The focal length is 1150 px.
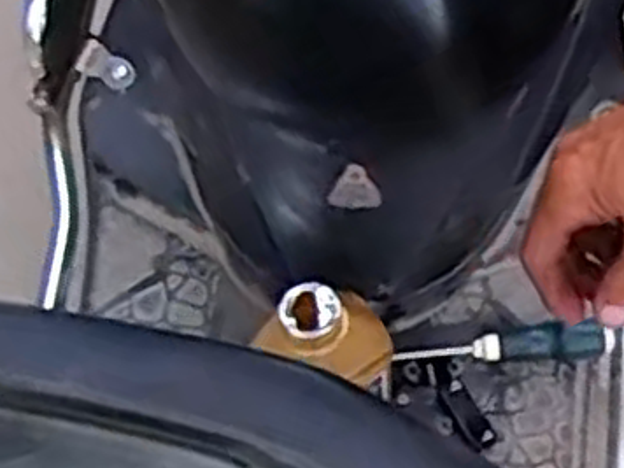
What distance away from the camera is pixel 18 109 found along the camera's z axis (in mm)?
1352

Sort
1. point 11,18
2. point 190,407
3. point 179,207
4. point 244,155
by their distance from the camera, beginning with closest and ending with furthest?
point 190,407 → point 244,155 → point 179,207 → point 11,18

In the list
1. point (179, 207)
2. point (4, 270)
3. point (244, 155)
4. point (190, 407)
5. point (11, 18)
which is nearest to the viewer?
point (190, 407)

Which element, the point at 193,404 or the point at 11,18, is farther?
the point at 11,18

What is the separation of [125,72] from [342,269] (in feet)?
0.816

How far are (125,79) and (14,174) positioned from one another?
40.0 cm

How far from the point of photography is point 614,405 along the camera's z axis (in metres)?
0.865

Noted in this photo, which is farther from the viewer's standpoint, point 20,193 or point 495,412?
point 20,193

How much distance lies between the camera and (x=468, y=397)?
2.791ft

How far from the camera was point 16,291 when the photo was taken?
1.219 meters

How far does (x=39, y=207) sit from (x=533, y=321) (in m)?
0.604

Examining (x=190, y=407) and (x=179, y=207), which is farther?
(x=179, y=207)

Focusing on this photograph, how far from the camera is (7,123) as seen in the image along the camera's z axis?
1343 millimetres

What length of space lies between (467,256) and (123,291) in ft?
0.879

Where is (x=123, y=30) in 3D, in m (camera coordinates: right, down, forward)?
(-0.154, -0.166, 0.949)

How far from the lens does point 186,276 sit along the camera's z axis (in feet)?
2.964

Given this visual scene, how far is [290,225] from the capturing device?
832 millimetres

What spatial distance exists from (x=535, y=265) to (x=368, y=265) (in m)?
0.275

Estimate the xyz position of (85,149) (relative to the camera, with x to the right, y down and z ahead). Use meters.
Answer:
(-0.181, -0.067, 0.927)

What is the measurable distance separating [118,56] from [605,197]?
1.674 ft

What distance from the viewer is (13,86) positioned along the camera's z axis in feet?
4.538

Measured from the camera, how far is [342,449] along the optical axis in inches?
8.49

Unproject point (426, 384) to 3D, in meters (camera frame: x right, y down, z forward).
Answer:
(0.086, 0.113, 0.859)
